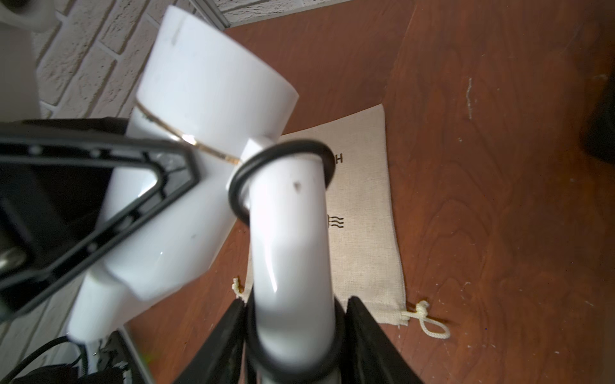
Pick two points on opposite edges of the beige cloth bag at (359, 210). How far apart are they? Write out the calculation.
Actual span: about 25.3 cm
Opposite edges: (331, 121), (396, 324)
Apparent span = sqrt((396 - 331)^2 + (324 - 121)^2) = 213 px
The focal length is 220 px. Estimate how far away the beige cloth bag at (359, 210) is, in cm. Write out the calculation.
Depth = focal length * actual span / apparent span = 220 * 25.3 / 213 = 26.1 cm
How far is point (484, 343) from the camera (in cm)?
18.6
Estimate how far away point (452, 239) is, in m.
0.22
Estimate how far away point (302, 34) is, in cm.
42.4
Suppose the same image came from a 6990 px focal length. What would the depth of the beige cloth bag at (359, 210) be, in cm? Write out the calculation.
Depth = focal length * actual span / apparent span = 6990 * 25.3 / 213 = 830.3 cm
